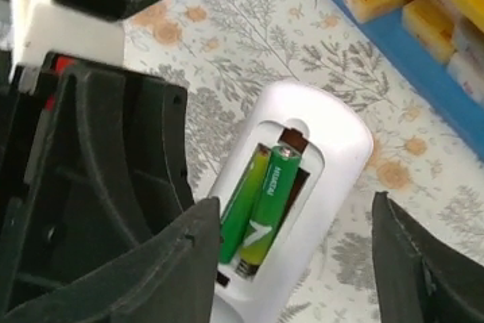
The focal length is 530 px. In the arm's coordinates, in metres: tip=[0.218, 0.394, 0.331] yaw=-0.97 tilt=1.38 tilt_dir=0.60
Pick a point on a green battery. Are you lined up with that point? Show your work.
Green battery: at (283, 162)
Spot straight below the gripper: (295, 246)
Error right in the image ≈ -0.004 m
Error up in the image ≈ 0.023 m
Image right, in the arm's axes = (cos(yaw), sin(yaw)) = (cos(-0.97), sin(-0.97)) = (0.565, -0.825)
Image up, in the arm's axes = (-sin(yaw), cos(yaw)) = (0.825, 0.565)
Move = error right × image right + error up × image up = -0.004 × (0.565, -0.825) + 0.023 × (0.825, 0.565) = (0.017, 0.016) m
Target = tip + move = (0.218, 0.394) + (0.017, 0.016) = (0.235, 0.410) m
Distance to move = √(0.017² + 0.016²) = 0.023 m
Lined up (within 0.02 m)? 0.023 ≥ 0.02, so no
